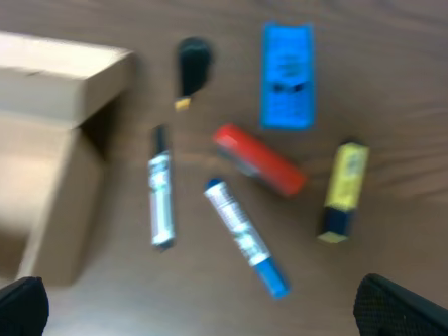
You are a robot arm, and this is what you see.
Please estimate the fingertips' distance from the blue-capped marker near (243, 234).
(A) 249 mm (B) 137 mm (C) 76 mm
A
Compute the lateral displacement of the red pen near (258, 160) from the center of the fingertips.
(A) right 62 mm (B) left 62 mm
A
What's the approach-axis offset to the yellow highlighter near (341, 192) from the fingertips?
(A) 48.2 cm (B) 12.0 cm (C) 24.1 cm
C
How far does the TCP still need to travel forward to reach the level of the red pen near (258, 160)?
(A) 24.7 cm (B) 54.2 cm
A
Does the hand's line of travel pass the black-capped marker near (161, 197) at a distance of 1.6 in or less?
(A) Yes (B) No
B
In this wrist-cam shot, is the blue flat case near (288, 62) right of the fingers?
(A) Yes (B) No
A
